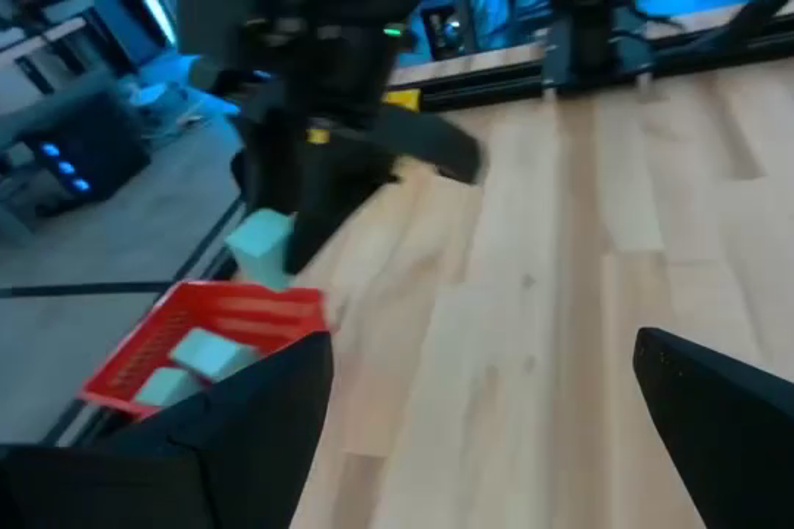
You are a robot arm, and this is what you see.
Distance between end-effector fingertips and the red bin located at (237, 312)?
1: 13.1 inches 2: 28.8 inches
1
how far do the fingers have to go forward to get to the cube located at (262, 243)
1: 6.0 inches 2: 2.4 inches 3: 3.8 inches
1
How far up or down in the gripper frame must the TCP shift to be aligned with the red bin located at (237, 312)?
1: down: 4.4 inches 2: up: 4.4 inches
1
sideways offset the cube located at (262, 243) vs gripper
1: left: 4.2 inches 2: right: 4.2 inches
1
